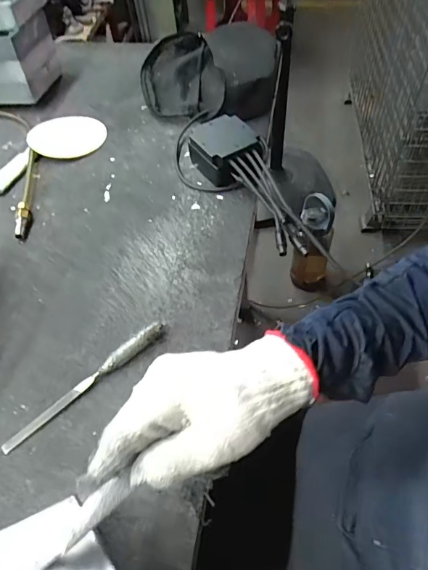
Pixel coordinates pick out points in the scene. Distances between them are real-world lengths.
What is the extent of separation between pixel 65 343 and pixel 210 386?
21.7 cm

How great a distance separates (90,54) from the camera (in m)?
0.852

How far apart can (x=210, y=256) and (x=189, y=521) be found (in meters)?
0.275

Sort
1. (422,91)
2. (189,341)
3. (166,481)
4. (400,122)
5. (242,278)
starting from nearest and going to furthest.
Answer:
(166,481)
(189,341)
(242,278)
(422,91)
(400,122)

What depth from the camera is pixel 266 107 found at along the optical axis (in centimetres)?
68.0

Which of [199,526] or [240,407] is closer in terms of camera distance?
[240,407]

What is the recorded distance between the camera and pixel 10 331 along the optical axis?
0.453 meters

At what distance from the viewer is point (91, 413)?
38.7 cm

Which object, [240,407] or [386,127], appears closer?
[240,407]

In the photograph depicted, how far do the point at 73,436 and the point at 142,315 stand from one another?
136 millimetres

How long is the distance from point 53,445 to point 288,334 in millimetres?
233

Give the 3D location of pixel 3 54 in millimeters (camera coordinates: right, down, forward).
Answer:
(-333, -364, 668)

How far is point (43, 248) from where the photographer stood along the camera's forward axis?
52.5 centimetres

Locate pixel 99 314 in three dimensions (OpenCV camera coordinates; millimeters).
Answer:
(-124, 32, 457)

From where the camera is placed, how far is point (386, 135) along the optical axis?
138.5cm

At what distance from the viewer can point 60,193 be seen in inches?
23.20

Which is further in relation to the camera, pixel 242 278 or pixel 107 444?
pixel 242 278

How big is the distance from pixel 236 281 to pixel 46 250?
0.787 feet

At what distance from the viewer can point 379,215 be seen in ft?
4.685

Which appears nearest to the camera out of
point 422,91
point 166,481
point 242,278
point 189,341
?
point 166,481

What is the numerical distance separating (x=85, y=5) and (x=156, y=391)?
6.168ft

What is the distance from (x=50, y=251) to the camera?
520 millimetres

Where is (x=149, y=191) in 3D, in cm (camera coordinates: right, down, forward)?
(-8.7, -12.8, 57.4)
